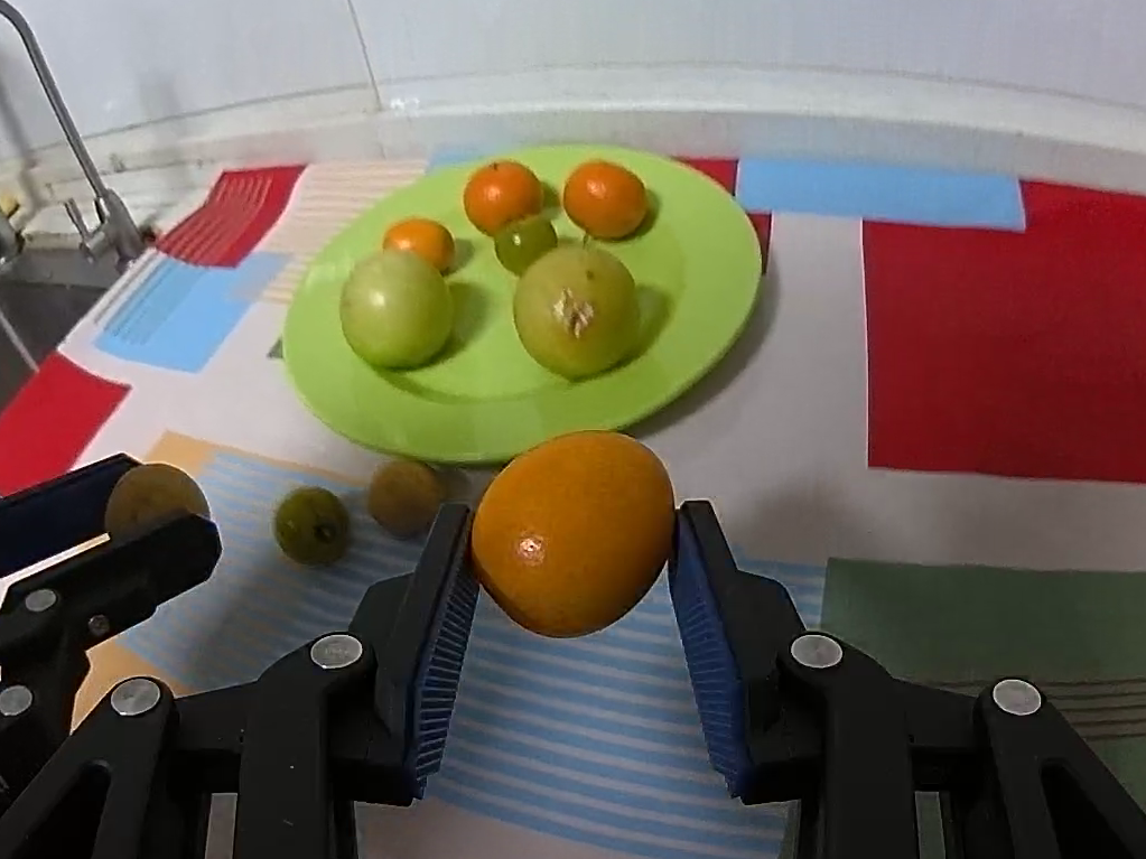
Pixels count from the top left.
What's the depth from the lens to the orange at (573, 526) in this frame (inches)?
~4.2 inches.
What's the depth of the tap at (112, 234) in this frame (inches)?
~17.7 inches.
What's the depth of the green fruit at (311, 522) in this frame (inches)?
~8.6 inches.
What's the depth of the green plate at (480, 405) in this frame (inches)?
~10.5 inches.
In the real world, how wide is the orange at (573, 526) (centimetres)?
~3.6 centimetres.
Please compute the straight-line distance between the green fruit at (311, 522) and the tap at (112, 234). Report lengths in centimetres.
~38.3 centimetres.
